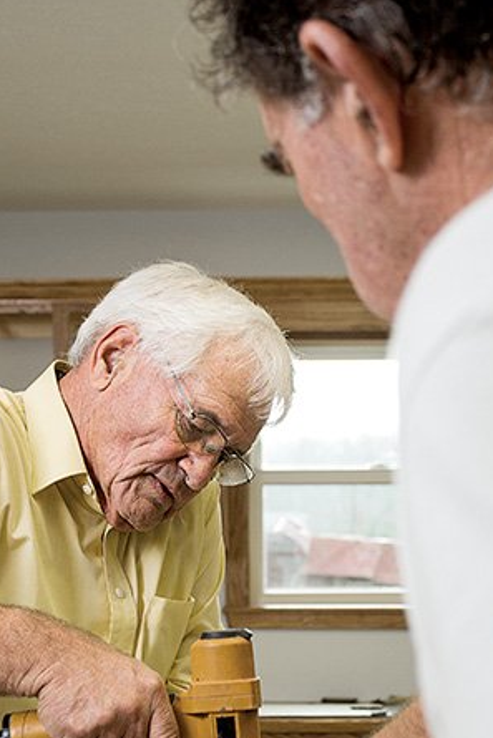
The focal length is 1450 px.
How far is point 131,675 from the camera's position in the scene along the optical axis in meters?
1.81

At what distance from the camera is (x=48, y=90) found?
15.2 feet

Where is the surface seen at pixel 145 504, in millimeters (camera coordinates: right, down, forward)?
(-159, 213, 2273)

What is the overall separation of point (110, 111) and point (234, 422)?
2795 millimetres

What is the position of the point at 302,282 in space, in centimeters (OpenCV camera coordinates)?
(22, -34, 587)

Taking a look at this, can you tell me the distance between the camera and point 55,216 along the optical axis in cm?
610

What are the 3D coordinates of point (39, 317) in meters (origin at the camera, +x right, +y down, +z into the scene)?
(-0.84, -0.21, 5.91)

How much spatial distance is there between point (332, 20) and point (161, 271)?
154 centimetres

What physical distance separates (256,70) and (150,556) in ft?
5.18

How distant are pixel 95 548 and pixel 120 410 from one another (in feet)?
0.75

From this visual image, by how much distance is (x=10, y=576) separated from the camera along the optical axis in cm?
218

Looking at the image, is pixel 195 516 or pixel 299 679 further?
pixel 299 679

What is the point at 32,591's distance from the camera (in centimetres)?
218

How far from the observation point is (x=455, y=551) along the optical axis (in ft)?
1.76

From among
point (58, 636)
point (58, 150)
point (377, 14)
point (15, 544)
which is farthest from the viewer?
point (58, 150)

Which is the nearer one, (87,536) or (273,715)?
(87,536)

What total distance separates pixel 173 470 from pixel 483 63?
156 centimetres

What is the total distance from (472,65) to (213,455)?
153 cm

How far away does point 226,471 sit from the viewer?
2.38 m

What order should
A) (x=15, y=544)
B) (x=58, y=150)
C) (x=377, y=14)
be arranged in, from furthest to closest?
(x=58, y=150) > (x=15, y=544) > (x=377, y=14)

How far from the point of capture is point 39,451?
2.22m

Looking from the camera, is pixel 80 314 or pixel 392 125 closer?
pixel 392 125

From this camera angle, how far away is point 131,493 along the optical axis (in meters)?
2.26
